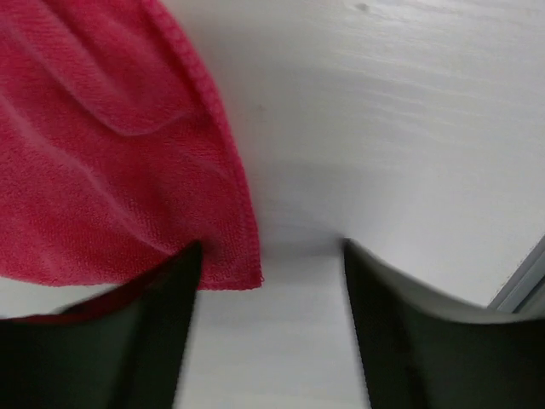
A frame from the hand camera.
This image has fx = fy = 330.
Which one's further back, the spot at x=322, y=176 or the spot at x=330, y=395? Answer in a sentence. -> My answer is the spot at x=330, y=395.
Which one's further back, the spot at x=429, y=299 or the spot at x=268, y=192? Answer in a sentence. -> My answer is the spot at x=268, y=192.
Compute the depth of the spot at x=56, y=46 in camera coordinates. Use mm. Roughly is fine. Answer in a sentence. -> That's 97 millimetres.
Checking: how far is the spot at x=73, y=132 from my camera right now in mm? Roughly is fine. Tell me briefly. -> 114 millimetres or so.
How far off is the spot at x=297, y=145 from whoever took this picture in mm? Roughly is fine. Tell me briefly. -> Approximately 116 millimetres.
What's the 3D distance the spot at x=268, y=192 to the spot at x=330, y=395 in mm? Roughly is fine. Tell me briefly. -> ~185 millimetres
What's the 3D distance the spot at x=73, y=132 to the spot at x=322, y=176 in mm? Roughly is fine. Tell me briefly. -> 89 millimetres
